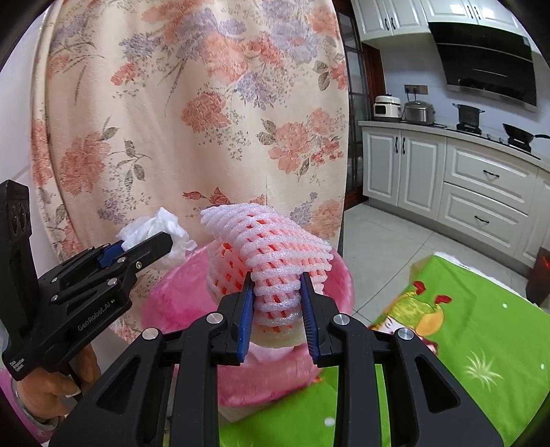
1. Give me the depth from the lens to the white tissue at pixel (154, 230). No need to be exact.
162 millimetres.
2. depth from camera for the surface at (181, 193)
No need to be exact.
351 millimetres.
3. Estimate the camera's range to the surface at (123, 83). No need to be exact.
216 millimetres.
